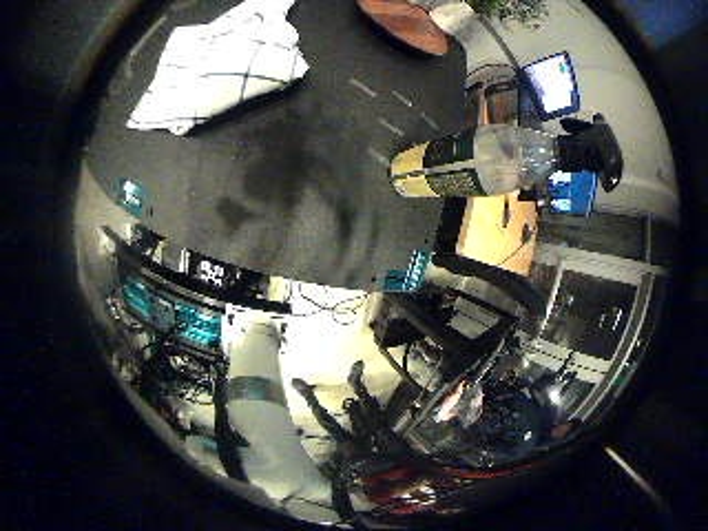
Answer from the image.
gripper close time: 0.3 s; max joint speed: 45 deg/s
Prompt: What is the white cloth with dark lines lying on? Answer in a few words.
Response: On the dark grey table

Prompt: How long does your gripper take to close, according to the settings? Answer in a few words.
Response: 0.3 s

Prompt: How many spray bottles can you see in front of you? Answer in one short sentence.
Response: I can see one spray bottle.

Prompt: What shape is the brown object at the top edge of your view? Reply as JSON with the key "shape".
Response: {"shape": "round"}

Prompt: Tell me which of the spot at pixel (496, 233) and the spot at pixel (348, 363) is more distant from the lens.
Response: The spot at pixel (348, 363).

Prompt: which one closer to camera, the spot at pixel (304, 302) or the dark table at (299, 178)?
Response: The dark table at (299, 178).

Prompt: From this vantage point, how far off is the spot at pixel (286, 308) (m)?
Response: 0.30 meters.

